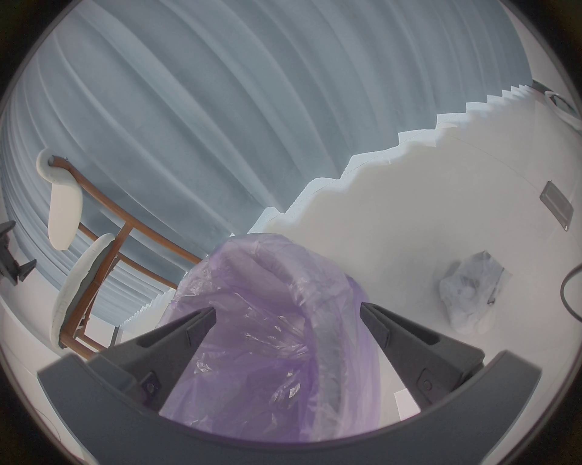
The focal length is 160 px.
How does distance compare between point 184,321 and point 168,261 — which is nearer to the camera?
point 184,321

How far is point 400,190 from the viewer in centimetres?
34.9

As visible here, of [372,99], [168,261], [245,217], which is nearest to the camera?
[372,99]

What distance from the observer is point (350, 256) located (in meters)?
0.332

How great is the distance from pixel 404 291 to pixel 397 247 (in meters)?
0.092

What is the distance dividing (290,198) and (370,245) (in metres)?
0.308

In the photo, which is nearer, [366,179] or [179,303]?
[179,303]

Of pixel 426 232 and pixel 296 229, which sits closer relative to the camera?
pixel 426 232

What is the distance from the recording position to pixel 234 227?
0.551 metres

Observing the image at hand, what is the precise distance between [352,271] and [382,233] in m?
0.110

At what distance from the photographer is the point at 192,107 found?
0.874 feet

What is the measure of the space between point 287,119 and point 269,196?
0.234 m

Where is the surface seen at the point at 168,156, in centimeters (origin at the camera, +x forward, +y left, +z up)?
(35.1, 35.1, 21.9)

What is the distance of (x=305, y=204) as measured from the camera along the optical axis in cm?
53.8

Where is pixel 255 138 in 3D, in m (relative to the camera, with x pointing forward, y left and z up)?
(0.397, 0.099, 0.267)

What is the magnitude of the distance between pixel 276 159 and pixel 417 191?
1.327ft

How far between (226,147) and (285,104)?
0.190 metres

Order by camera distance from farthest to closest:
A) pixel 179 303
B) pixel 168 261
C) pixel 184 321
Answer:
1. pixel 168 261
2. pixel 179 303
3. pixel 184 321

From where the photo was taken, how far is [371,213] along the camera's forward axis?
36.3 cm

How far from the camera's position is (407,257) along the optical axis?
257mm

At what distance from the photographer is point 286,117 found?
0.375 m

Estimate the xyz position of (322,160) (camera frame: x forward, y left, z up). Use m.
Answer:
(0.451, -0.097, 0.223)

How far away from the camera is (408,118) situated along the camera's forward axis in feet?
1.228
